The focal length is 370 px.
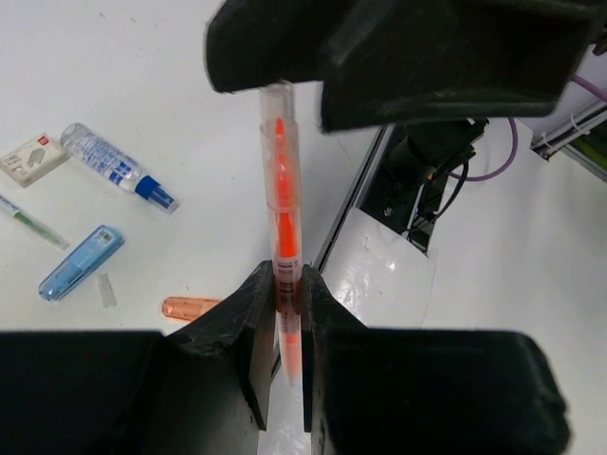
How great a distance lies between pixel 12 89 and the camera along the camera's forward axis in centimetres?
40.2

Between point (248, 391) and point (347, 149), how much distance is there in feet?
1.620

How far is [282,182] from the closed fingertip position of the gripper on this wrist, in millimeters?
49

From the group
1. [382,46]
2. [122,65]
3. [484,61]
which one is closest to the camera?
[382,46]

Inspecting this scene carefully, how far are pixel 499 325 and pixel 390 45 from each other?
1.801 feet

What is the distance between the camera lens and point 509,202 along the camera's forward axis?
24.83 inches

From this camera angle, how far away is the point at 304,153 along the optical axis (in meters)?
0.512

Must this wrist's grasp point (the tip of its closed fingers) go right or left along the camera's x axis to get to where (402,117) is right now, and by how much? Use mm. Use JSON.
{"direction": "right", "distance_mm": 26}

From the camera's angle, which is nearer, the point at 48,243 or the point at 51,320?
the point at 51,320

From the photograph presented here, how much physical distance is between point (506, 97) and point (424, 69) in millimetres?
36

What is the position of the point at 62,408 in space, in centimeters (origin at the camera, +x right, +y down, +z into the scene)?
(-2.0, 1.4, 3.0)

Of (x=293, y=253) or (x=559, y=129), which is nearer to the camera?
(x=293, y=253)

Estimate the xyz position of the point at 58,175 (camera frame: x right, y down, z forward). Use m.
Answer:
(-0.255, -0.057, 0.384)

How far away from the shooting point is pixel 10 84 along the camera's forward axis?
0.404 m

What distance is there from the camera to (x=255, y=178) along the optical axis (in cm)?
46.8

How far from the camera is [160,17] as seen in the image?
0.516 metres

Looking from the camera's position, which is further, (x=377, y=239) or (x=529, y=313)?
(x=529, y=313)

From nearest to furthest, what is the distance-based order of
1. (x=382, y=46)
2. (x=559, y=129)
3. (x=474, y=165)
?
1. (x=382, y=46)
2. (x=474, y=165)
3. (x=559, y=129)

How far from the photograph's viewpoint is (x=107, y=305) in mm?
353

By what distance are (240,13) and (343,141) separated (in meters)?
0.485

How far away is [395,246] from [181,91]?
0.346m

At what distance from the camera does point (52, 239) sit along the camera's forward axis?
35.8 cm

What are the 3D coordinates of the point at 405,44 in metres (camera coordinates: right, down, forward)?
(0.018, -0.033, 0.066)

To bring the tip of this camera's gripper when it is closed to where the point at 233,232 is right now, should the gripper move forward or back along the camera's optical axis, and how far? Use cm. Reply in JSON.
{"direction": "forward", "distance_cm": 28.0}

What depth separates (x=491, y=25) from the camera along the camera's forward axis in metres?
0.086

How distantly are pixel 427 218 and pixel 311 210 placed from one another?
18.3cm

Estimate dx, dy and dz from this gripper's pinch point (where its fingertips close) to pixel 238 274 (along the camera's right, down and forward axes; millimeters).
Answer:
(-66, 31, 262)
